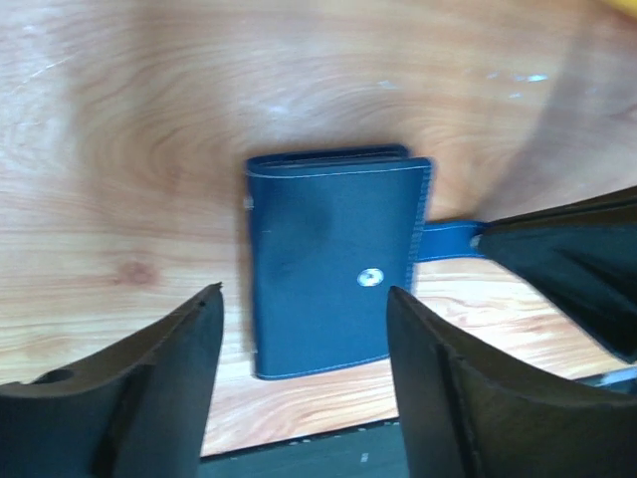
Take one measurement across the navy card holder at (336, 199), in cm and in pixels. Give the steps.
Actual size ~ 6.9 cm
Edges: (253, 266), (418, 258)
Apparent size = sqrt((418 - 253)**2 + (266 - 258)**2) = 165 px
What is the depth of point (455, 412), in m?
0.08
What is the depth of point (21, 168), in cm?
14.1
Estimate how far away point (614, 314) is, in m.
0.18
